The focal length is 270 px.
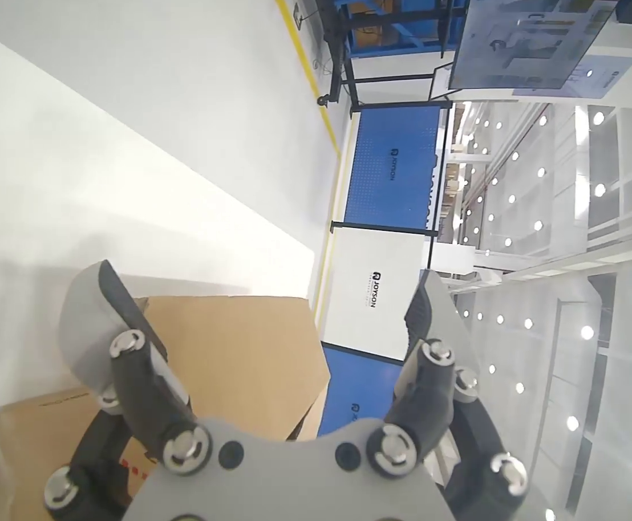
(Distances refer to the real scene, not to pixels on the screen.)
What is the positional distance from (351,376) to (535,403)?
4.37m

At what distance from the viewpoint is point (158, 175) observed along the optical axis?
0.778 ft

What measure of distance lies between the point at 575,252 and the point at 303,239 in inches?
175.04

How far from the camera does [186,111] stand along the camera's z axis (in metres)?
1.02

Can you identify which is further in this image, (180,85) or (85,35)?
(180,85)

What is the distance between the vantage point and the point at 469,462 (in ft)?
0.24

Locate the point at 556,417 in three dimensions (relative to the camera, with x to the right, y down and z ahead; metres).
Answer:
(4.124, 2.679, 4.653)

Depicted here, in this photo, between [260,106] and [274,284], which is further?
[260,106]

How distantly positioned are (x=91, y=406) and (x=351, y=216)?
3.11 metres

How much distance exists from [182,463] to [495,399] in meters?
7.85

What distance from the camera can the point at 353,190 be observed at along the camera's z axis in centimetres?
319.6

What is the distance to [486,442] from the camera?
2.92 inches

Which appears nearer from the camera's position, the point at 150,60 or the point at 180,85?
the point at 150,60

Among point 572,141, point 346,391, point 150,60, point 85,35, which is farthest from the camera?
point 572,141

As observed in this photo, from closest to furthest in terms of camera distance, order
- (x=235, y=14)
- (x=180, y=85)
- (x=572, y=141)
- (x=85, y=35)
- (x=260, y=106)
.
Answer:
(x=85, y=35)
(x=180, y=85)
(x=235, y=14)
(x=260, y=106)
(x=572, y=141)

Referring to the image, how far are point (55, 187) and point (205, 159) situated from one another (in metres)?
1.11

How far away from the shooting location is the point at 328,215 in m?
3.04

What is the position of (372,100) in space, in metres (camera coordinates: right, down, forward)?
(0.650, -1.856, 3.190)

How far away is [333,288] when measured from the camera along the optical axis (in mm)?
3150

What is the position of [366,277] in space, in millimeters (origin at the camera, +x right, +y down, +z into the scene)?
(547, 190, 3045)

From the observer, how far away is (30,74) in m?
0.13

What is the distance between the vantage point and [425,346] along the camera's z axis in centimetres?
8.6

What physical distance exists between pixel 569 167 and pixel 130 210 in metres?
5.94
